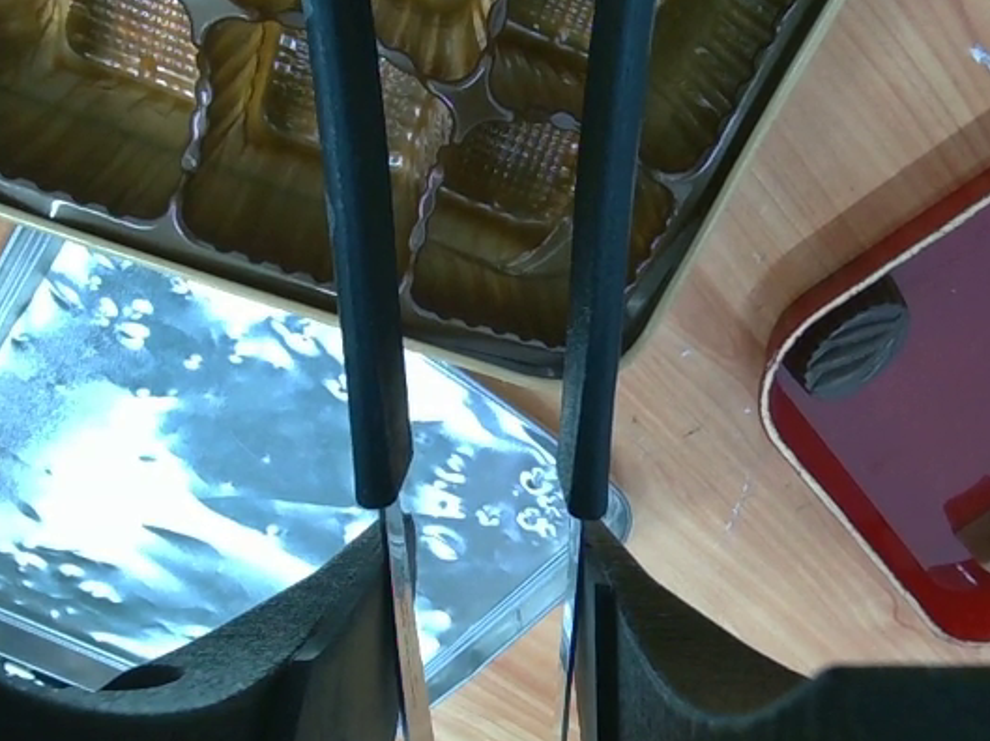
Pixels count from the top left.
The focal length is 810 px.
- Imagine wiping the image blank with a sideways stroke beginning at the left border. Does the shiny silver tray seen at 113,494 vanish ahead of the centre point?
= yes
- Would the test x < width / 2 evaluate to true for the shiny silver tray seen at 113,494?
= yes
